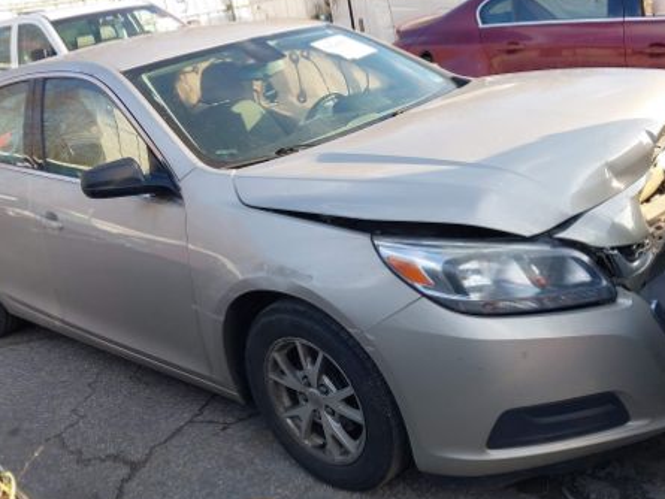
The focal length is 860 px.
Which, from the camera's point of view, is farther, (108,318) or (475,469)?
(108,318)

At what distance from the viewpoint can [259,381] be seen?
3.14 metres

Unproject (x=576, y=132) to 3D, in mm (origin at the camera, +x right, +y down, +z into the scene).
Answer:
(817, -394, 2881)

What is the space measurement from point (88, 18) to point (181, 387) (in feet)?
27.3

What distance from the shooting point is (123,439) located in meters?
3.73

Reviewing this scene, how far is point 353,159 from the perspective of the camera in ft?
9.89

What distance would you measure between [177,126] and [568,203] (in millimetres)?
1611

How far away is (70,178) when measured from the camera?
3.84 m

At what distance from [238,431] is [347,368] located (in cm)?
105

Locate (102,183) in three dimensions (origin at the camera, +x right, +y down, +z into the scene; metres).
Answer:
(-0.85, -0.25, 3.20)

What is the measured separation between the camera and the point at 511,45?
6.22 meters

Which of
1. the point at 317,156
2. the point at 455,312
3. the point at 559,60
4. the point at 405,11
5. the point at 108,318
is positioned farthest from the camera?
the point at 405,11

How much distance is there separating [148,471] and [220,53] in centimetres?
182

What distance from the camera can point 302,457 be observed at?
3.13m

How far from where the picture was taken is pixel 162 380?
13.8 ft

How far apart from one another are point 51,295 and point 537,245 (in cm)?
257

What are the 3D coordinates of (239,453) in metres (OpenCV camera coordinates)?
(-0.37, 0.81, 3.44)

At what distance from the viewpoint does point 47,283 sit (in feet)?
13.6

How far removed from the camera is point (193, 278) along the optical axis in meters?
3.19

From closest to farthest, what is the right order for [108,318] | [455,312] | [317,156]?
[455,312] < [317,156] < [108,318]

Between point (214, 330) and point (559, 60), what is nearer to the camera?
point (214, 330)

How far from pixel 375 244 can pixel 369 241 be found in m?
0.03

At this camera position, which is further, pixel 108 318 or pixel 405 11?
pixel 405 11
